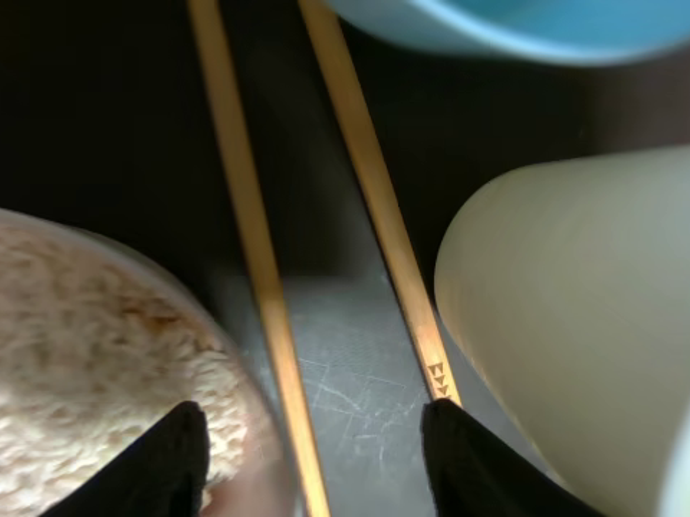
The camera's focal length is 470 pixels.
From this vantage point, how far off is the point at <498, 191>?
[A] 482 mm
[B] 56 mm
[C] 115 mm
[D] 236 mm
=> C
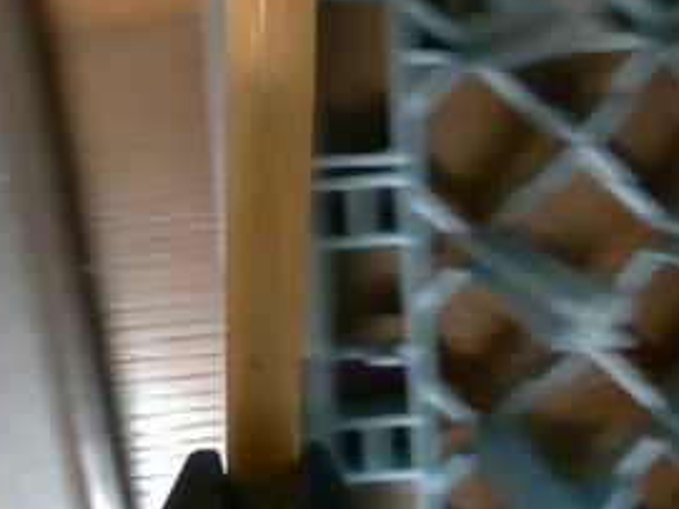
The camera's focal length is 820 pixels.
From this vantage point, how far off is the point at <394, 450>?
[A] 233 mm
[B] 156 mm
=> A
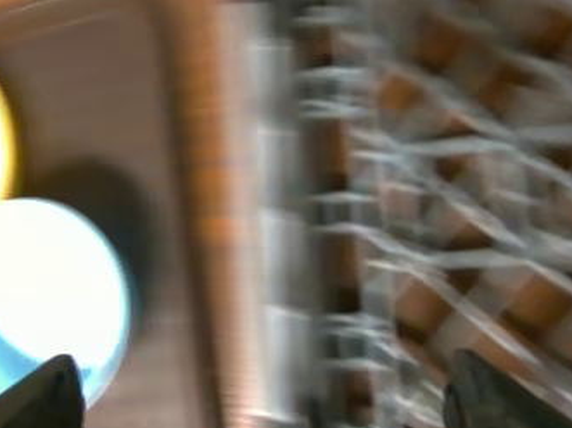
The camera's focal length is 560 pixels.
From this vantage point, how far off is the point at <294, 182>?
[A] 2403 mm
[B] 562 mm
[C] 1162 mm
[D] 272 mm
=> D
